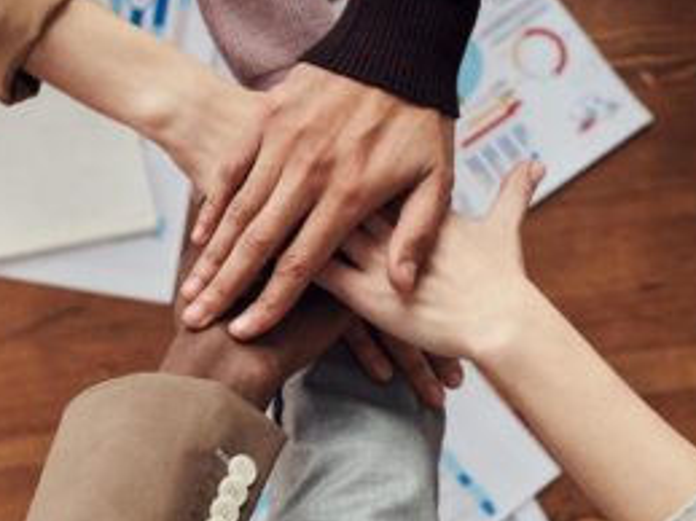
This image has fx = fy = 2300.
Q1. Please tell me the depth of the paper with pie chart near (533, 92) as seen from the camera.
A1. 1.55 meters

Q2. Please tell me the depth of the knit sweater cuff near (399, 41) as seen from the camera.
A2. 1.38 meters

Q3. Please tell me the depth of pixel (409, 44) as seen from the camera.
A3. 1.38 meters

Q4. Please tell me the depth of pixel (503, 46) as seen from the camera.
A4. 1.55 meters

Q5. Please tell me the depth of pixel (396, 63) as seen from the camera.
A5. 1.38 meters

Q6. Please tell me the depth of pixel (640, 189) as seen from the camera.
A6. 1.53 meters

